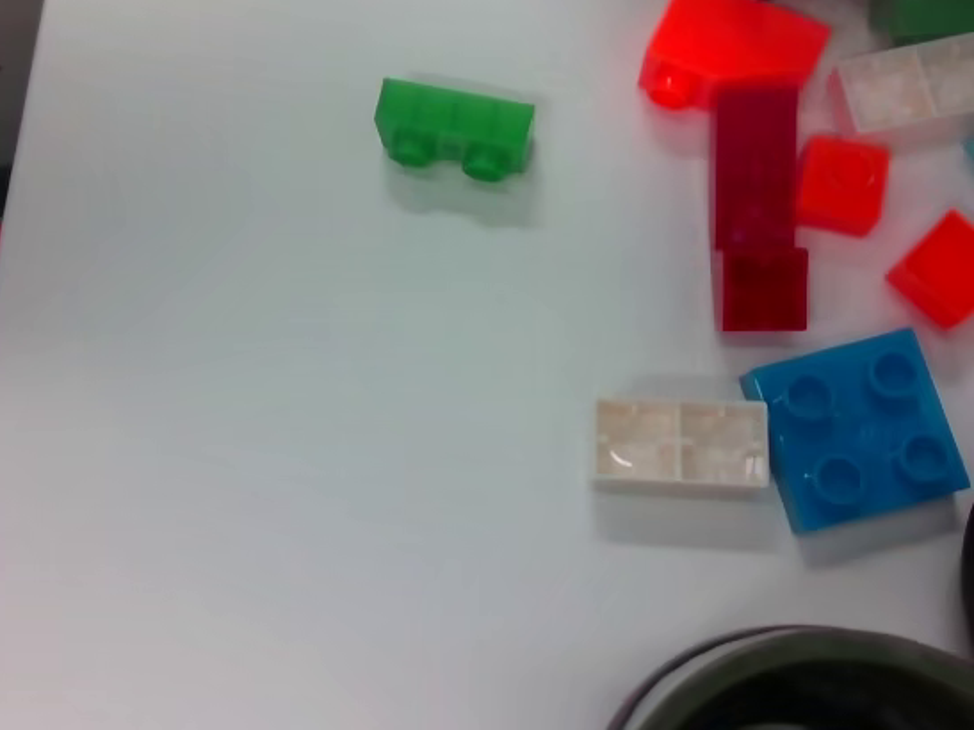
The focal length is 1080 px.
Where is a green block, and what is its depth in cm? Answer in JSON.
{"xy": [426, 123], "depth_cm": 22.2}
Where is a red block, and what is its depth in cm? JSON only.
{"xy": [718, 36], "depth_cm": 22.2}
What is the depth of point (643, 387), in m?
0.22
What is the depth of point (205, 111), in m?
0.24
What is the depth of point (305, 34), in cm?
24.1
